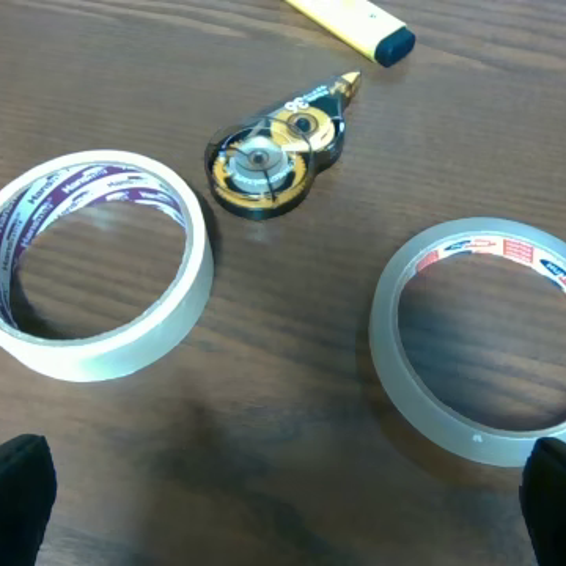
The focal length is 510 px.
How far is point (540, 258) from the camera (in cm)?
20.2
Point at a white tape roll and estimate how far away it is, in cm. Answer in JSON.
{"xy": [88, 178], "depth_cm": 21.3}
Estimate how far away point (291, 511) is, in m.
0.164
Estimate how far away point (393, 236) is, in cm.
21.5
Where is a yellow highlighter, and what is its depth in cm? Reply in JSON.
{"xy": [382, 38], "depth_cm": 25.9}
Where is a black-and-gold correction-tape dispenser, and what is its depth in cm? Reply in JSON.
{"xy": [268, 154], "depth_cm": 22.1}
